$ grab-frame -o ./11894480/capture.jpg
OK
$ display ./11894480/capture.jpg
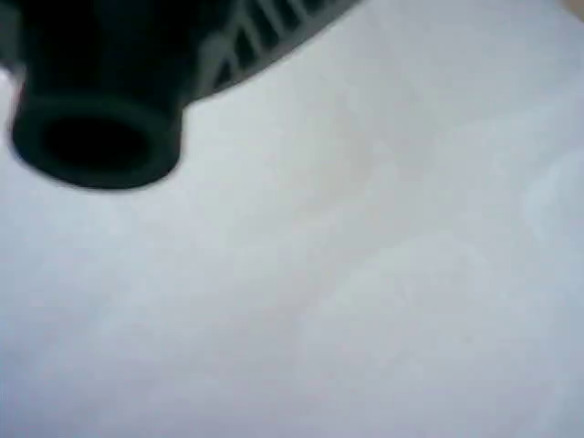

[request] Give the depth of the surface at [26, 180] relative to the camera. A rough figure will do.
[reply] 22 centimeters
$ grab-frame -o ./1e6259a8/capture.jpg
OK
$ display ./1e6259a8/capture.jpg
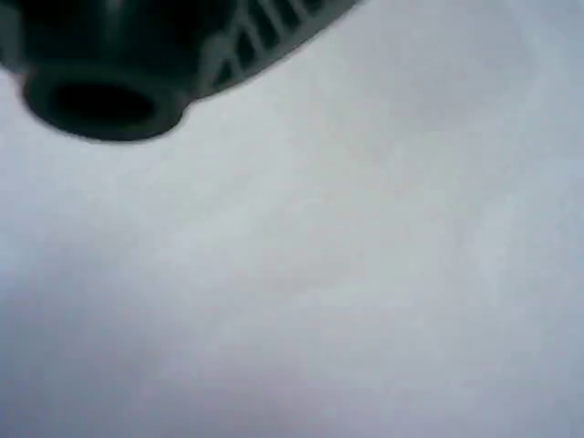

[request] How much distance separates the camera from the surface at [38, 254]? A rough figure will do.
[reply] 18 centimeters
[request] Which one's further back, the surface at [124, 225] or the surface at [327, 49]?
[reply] the surface at [124, 225]
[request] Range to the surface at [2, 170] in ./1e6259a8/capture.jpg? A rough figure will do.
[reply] 17 centimeters
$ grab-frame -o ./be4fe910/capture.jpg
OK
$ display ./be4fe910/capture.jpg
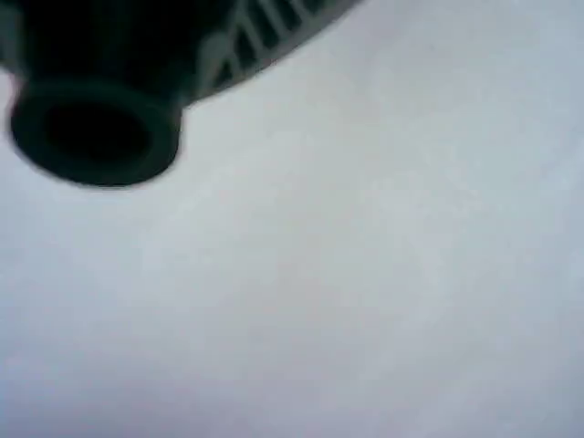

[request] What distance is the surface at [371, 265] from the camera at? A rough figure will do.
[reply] 22 centimeters
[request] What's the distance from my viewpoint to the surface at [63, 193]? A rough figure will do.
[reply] 21 centimeters
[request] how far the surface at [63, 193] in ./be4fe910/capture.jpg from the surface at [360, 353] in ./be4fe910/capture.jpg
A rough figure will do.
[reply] 18 centimeters
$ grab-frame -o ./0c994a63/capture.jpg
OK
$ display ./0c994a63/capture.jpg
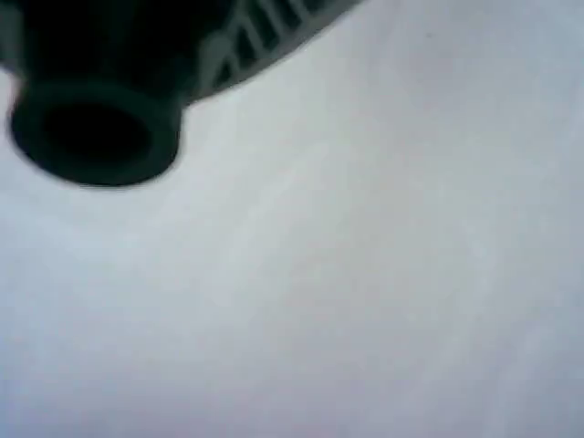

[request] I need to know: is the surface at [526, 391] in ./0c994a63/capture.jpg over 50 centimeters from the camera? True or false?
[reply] false
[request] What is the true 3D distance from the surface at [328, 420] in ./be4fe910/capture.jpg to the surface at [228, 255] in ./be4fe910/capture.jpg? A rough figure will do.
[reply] 12 centimeters
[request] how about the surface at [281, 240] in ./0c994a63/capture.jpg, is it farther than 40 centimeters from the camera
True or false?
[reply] false
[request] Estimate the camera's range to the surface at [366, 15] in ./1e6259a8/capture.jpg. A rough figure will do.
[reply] 15 centimeters
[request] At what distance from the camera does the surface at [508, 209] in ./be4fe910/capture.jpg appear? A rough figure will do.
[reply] 21 centimeters
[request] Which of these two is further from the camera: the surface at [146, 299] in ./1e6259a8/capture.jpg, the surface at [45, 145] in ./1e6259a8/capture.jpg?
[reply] the surface at [146, 299] in ./1e6259a8/capture.jpg
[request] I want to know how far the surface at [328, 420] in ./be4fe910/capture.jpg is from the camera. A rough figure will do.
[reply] 24 centimeters
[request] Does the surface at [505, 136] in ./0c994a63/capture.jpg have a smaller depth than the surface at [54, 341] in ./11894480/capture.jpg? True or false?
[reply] true
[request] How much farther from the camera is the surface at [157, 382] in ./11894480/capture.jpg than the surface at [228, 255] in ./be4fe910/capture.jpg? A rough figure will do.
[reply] 4 centimeters
